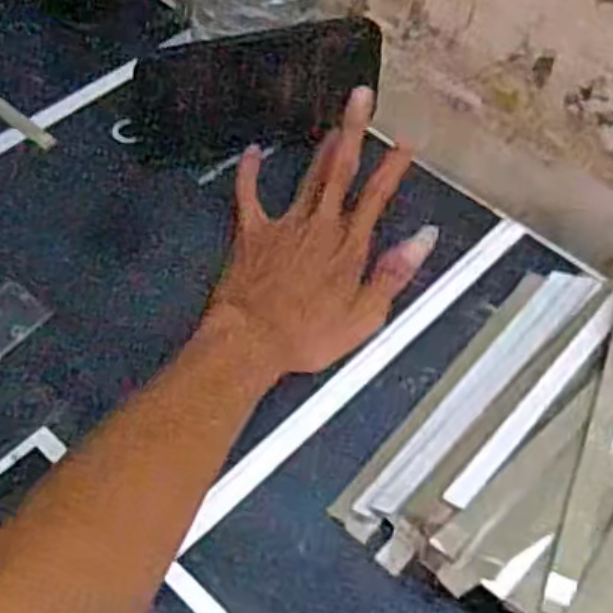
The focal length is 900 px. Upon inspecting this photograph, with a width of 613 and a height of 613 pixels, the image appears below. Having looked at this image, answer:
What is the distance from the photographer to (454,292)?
0.580 meters

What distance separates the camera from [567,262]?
61.0 centimetres

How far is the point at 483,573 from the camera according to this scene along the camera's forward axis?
17.21 inches

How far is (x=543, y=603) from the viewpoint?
1.400 feet

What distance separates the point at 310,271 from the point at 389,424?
96mm

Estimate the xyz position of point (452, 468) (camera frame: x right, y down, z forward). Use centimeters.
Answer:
(7.0, 7.8, 47.4)

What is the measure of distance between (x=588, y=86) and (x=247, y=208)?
0.797 ft

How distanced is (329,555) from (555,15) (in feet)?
1.204

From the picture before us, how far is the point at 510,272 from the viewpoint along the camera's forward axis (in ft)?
1.949

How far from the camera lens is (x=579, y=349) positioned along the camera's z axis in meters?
0.527

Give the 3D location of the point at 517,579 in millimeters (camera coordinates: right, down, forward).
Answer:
(90, 119, 432)

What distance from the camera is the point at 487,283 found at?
0.587m

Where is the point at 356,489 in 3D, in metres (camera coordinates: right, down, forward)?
(0.023, 0.092, 0.484)

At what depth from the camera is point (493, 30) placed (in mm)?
630

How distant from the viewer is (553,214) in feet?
2.248
